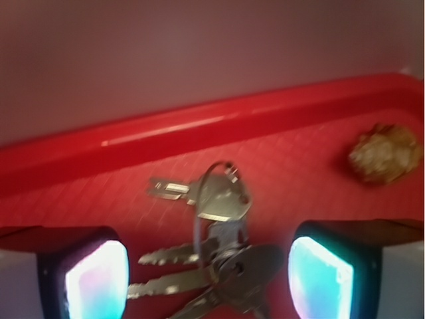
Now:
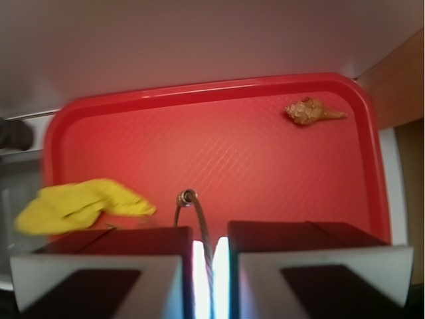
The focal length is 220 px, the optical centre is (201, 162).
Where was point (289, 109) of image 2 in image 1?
[362, 156]
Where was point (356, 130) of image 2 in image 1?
out of view
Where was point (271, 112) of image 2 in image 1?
[311, 165]
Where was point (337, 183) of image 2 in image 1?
out of view
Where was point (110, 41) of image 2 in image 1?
out of view
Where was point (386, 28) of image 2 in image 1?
out of view
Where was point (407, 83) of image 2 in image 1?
out of view
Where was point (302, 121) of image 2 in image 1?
[390, 180]
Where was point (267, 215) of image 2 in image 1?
out of view
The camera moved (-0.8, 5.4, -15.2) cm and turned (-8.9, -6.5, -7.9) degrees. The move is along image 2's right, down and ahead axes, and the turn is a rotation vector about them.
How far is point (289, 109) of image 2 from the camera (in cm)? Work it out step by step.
Match in image 1: (362, 156)
Lens distortion: too large to triangulate
Estimated depth ≈ 24.6 cm
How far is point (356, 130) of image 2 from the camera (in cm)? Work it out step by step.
Match in image 1: out of view, so can't triangulate
Estimated depth ≈ 26.6 cm
